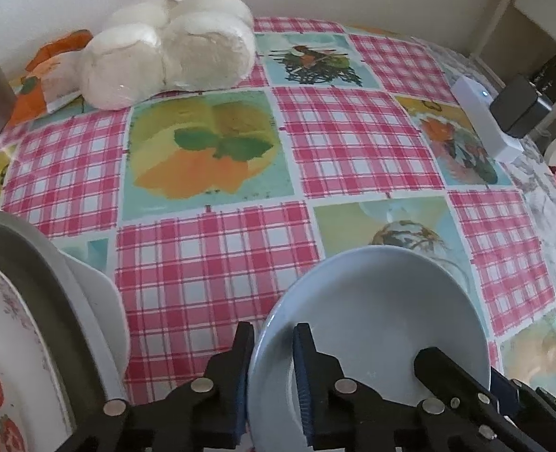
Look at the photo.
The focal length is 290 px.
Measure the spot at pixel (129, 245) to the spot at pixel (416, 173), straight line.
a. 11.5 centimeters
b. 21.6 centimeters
b

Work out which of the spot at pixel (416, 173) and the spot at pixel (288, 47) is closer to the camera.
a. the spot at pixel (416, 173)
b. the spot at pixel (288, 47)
a

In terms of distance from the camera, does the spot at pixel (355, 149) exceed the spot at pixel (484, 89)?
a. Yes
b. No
b

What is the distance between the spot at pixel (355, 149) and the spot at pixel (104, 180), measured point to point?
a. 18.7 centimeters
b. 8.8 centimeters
a

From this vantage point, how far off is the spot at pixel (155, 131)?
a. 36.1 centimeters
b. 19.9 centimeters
b

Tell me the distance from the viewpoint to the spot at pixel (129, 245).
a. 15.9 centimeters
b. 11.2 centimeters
a

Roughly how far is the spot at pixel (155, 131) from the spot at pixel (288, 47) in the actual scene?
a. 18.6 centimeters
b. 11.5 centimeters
a

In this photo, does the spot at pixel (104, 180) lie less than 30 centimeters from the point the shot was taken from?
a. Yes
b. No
a

